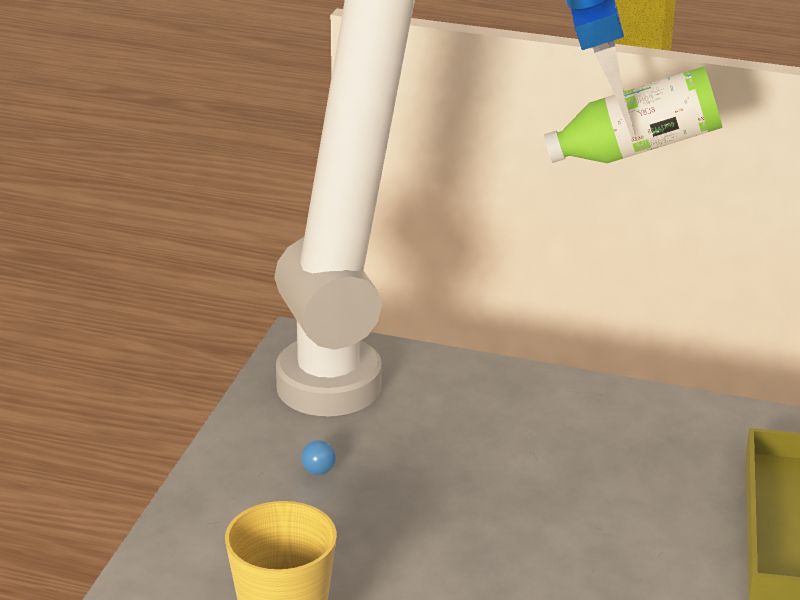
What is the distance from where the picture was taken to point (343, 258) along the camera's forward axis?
169.3 cm

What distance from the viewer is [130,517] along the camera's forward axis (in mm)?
2744

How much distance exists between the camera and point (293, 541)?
1.478m

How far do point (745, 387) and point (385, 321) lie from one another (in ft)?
1.413

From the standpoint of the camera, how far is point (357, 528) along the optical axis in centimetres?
161.5

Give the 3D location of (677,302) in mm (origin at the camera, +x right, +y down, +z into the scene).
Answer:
(312, 3, 2014)

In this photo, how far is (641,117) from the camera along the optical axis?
5.714 ft

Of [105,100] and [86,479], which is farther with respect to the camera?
[105,100]

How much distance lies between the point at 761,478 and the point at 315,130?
232.9 centimetres

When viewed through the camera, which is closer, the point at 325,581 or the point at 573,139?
the point at 325,581

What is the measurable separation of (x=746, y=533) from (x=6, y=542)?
1.414m

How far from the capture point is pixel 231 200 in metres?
3.611

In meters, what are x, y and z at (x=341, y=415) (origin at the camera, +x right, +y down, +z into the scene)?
(-0.057, 0.113, 1.760)

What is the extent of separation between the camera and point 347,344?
172.9 centimetres

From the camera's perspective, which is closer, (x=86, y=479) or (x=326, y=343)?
(x=326, y=343)

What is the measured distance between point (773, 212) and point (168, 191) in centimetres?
193.1

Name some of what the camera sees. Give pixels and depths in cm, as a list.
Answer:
- bottle [649,117]: 174.1 cm

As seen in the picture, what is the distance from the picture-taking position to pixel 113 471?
2842 mm
